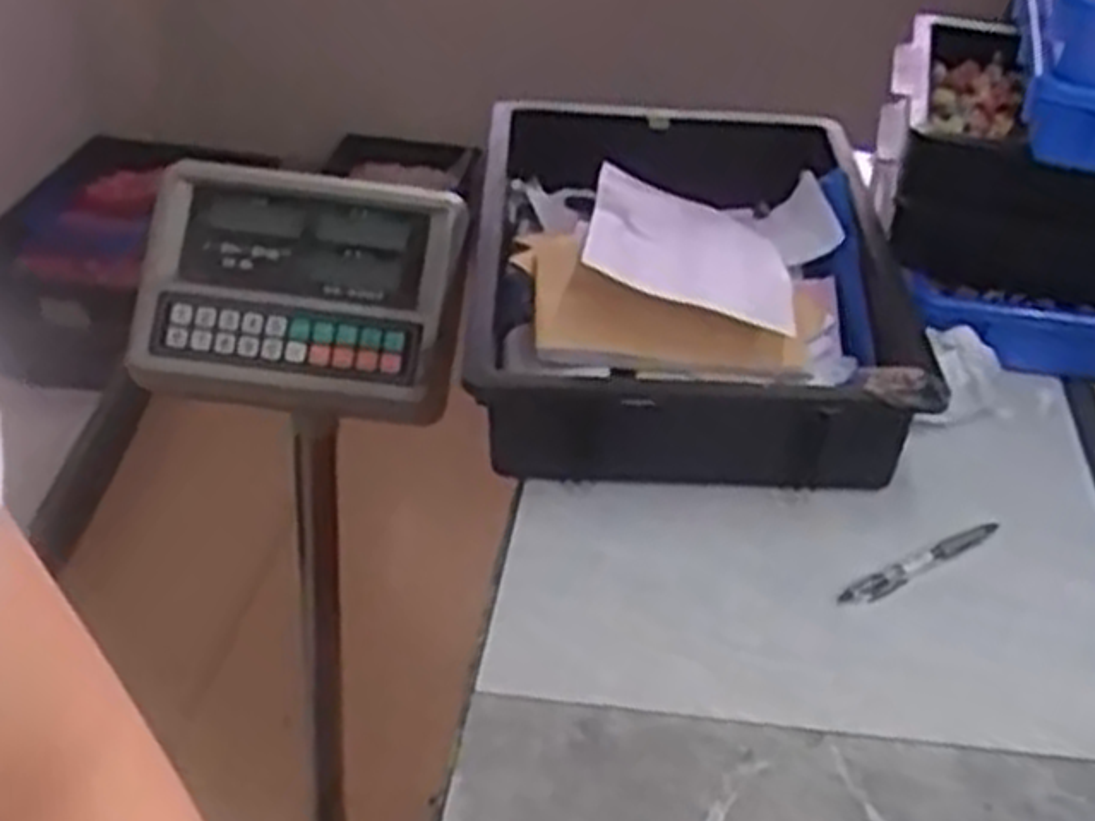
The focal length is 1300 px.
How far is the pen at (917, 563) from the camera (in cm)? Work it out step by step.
Edges: (838, 604), (998, 528)
Actual size across the line of sight ≈ 11.2 cm
Size in the image = √((998 − 838)² + (604 − 528)²) = 177 px
Distance from the camera = focal length × actual size ÷ size in the image = 1300 × 11.2 ÷ 177 = 82.3 cm
